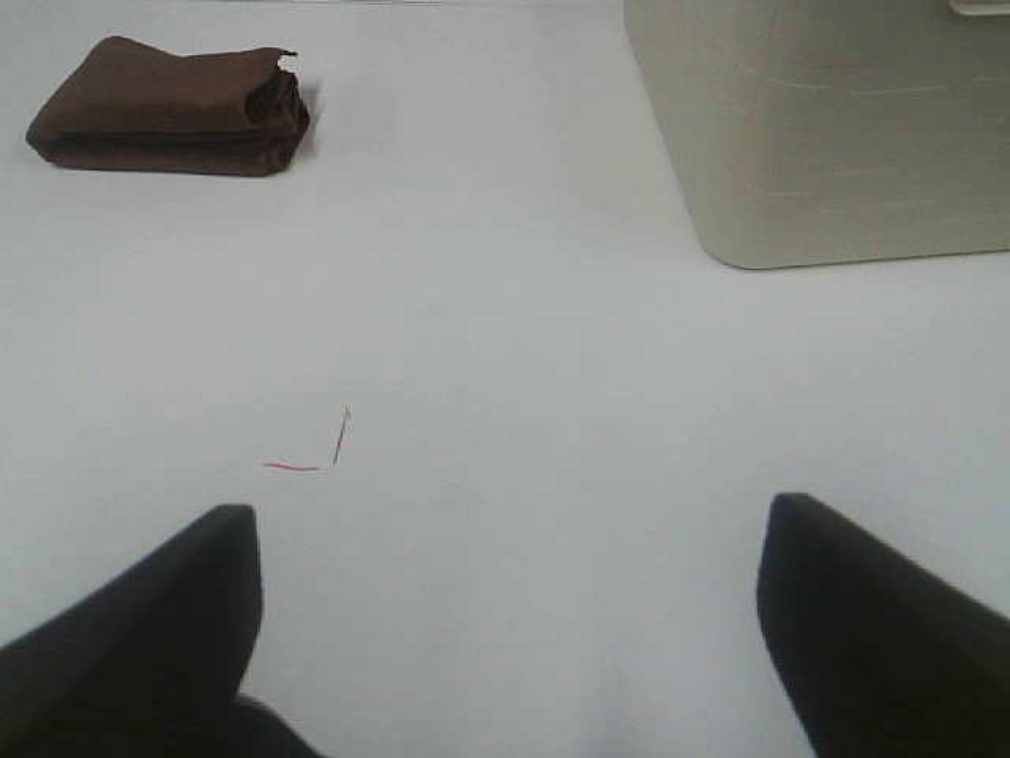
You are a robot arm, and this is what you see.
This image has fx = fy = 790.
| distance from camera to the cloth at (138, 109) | 0.519 m |
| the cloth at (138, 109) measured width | 0.085 m |
